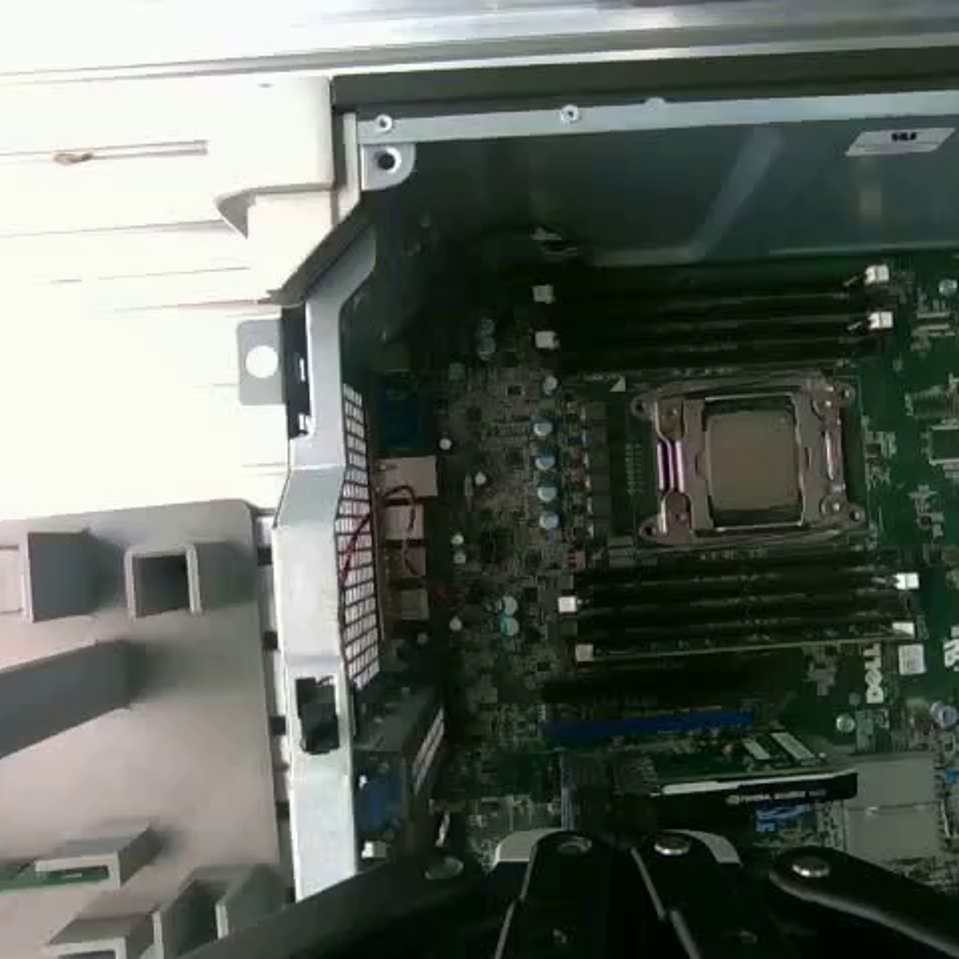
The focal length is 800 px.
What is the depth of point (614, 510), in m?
0.357
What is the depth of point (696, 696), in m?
0.355
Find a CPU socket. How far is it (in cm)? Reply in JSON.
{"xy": [750, 468], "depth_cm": 35.2}
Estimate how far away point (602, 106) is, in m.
0.212
